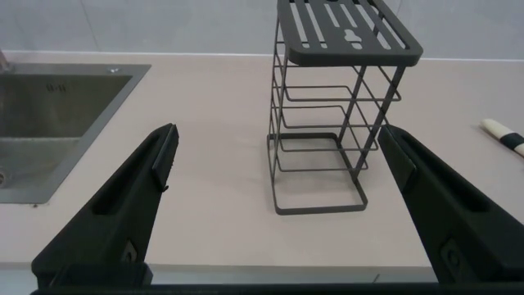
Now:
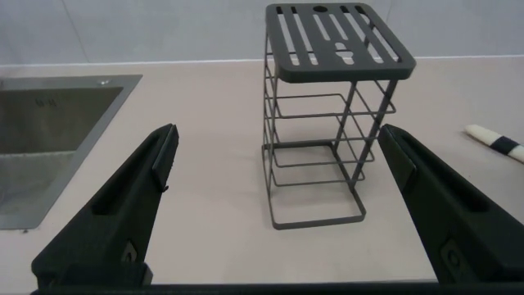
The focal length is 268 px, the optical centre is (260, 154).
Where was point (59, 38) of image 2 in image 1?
[71, 25]
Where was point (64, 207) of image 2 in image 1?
[72, 186]
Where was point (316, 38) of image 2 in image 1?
[326, 25]
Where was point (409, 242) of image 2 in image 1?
[409, 232]
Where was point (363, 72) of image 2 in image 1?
[372, 57]
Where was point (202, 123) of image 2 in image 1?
[209, 112]
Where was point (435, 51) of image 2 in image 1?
[442, 52]
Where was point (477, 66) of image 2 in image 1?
[483, 68]
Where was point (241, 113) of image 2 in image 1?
[248, 104]
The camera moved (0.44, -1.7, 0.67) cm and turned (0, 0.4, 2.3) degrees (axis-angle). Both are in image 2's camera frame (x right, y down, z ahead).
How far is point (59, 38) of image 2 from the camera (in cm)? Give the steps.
In image 1: (71, 25)
Lens distortion: small
With the camera's turn undone = (71, 25) rotated by (0, -0.4, -2.3) degrees = (63, 32)
Disparity in y = 32 − 38 = -6 px, too small to triangulate
Depth ≈ 64.0 cm
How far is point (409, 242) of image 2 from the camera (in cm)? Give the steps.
In image 1: (409, 232)
Lens distortion: small
With the camera's turn undone = (409, 232) rotated by (0, -0.4, -2.3) degrees = (410, 226)
Disparity in y = 226 − 242 = -16 px
Pixels from centre = 226 − 154 = 72 px
Depth = (focal length × move down − pixels from centre × move ahead) ÷ disparity = (268 × (-1.7) − 72 × 0.67) ÷ (-16) = (-455.6 − 48.24) ÷ (-16) = -503.84 ÷ (-16) = 31.5 cm
